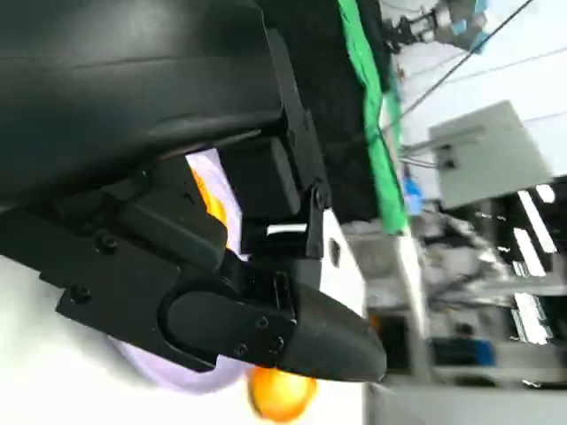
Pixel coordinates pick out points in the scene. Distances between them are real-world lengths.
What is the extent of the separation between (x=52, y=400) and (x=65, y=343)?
0.090 ft

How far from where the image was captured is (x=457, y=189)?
144.5cm

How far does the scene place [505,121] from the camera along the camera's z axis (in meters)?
1.519

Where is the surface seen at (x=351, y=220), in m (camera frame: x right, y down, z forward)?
(0.180, 0.018, 1.000)

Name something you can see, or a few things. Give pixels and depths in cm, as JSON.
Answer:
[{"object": "pale grey box", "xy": [493, 150], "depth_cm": 146.3}]

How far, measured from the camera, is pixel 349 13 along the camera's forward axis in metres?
0.757

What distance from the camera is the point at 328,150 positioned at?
0.874 meters

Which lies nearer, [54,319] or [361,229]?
[54,319]

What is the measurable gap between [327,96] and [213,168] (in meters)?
0.534

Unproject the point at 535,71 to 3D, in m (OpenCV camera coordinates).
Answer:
(1.439, -0.835, 2.006)

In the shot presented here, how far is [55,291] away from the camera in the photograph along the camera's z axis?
185mm

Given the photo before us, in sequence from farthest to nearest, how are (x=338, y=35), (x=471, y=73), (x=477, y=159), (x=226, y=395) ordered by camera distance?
(x=471, y=73)
(x=477, y=159)
(x=338, y=35)
(x=226, y=395)

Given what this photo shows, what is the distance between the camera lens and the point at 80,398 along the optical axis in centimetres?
18.5

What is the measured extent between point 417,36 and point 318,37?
0.694 metres

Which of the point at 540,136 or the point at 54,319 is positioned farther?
the point at 540,136

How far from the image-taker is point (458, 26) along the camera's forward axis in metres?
1.223

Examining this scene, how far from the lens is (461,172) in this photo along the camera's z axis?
1481 mm

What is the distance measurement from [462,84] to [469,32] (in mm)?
840
